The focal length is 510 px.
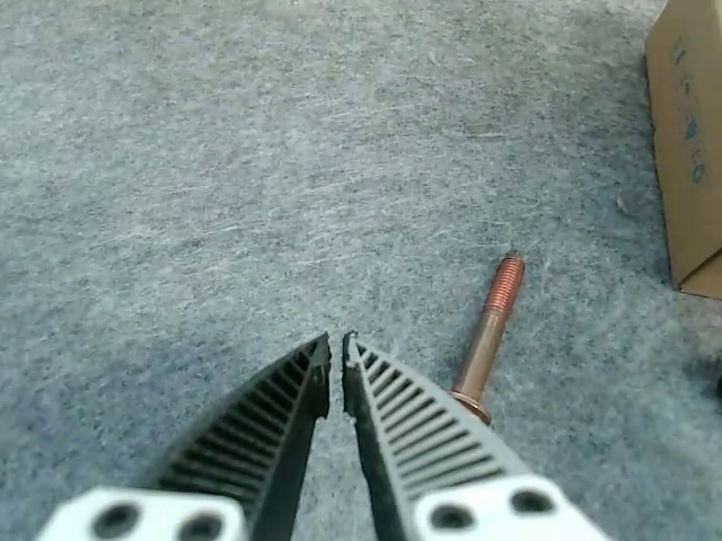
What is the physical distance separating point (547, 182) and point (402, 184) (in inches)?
2.49

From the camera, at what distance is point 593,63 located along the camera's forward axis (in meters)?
0.259

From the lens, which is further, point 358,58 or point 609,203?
point 358,58

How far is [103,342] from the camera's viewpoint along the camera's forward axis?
0.600 ft

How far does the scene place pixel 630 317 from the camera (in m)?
0.191

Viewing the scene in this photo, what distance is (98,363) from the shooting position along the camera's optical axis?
17.9 centimetres

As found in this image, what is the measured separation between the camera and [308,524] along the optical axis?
0.510ft

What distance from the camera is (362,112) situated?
0.240 meters

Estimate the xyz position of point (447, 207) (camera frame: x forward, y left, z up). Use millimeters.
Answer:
(214, -36, 26)

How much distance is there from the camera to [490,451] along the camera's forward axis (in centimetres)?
8.7

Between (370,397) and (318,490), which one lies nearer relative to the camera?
(370,397)

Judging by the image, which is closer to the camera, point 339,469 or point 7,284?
point 339,469

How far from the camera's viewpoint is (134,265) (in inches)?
7.81

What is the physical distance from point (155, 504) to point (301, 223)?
0.145 metres

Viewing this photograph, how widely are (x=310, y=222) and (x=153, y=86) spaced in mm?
111

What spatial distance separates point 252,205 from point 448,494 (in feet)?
0.525

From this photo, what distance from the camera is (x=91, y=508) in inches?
2.85

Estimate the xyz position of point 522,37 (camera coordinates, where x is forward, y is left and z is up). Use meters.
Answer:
(0.269, -0.085, 0.122)

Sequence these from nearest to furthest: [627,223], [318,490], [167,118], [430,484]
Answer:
[430,484] → [318,490] → [627,223] → [167,118]

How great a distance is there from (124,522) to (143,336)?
121 millimetres

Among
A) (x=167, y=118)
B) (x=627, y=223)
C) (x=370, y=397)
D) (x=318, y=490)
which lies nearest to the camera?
(x=370, y=397)

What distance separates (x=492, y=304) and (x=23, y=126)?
0.221 metres

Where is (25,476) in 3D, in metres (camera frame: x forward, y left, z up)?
(0.161, 0.106, -0.065)
